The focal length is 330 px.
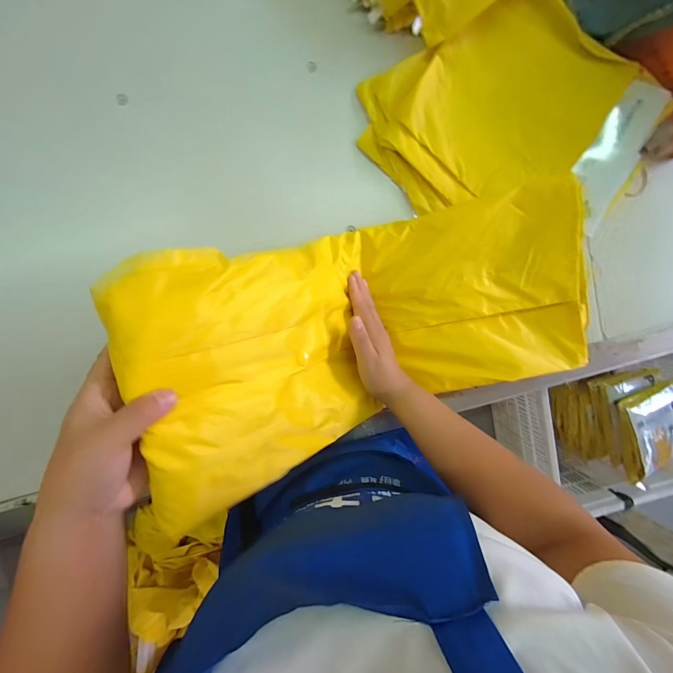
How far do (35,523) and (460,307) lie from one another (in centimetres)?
45.1

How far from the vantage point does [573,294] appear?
0.430 m

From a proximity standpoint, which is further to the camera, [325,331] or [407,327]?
[407,327]

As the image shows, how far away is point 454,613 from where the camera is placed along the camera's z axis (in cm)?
16.1

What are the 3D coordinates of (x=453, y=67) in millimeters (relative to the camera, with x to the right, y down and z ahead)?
(156, -359, 435)

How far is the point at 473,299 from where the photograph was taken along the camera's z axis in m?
0.430

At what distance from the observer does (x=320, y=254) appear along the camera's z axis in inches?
14.93

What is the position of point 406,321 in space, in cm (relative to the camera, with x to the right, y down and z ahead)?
(9.4, -2.1, 44.2)

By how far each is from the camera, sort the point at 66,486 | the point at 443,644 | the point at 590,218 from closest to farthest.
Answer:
the point at 443,644, the point at 66,486, the point at 590,218

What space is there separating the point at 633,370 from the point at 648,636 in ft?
5.029

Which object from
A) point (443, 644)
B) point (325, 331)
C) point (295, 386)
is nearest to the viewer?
point (443, 644)

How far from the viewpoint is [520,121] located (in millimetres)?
456

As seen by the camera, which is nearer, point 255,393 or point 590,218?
point 255,393

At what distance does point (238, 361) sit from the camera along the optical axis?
0.931 ft

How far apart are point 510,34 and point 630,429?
1.248 m

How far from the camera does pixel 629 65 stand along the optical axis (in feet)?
1.407

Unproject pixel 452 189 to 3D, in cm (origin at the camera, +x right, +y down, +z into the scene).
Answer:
(16.0, -20.4, 45.2)

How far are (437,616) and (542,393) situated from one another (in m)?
1.037

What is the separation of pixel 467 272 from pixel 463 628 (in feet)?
1.215

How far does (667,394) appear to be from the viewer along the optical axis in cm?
111.5

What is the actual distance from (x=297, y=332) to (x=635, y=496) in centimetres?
154.0

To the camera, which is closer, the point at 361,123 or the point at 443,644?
the point at 443,644

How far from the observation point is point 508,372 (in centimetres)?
42.2
